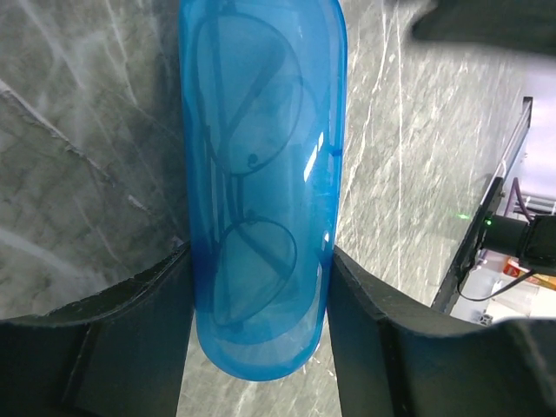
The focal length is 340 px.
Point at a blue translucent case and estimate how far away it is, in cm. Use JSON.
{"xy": [263, 61], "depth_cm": 10.7}
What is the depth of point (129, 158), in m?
0.129
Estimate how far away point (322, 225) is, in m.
0.129
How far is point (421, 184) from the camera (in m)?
0.354
